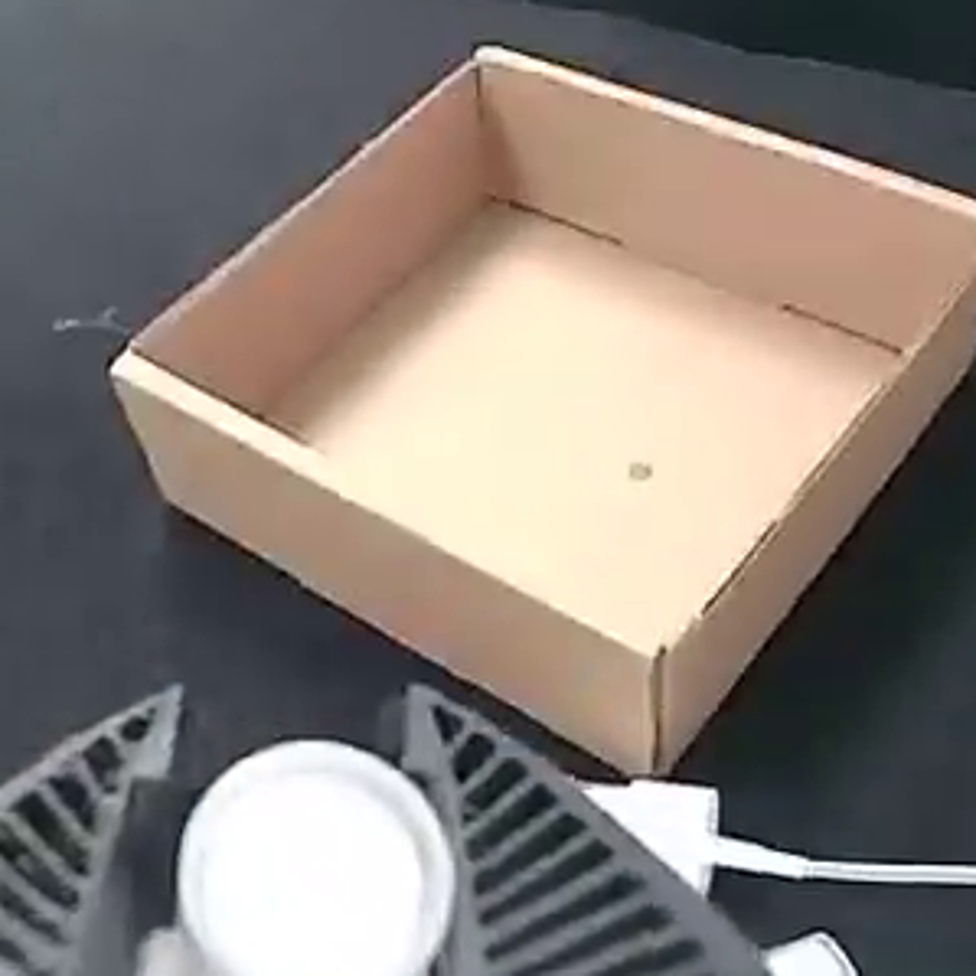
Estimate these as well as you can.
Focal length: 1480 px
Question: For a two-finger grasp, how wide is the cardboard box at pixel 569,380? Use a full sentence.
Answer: The width across the cardboard box at pixel 569,380 works out to 15.0 cm.

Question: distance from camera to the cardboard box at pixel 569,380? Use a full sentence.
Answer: Relative to the camera, the cardboard box at pixel 569,380 sits at a depth of 37.0 cm.

